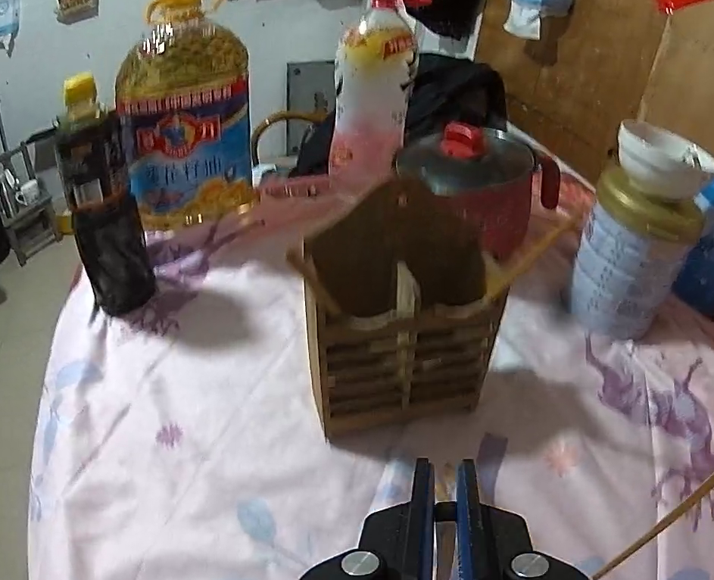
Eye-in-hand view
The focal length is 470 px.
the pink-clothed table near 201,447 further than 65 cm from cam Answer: No
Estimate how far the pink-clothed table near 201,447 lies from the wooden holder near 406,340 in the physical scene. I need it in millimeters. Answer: About 200 mm
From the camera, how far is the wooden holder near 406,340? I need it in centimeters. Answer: About 33.9 cm
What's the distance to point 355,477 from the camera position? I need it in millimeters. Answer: About 354 mm
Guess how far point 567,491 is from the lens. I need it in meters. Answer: About 0.338 m
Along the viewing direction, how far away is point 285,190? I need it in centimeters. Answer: About 71.4 cm
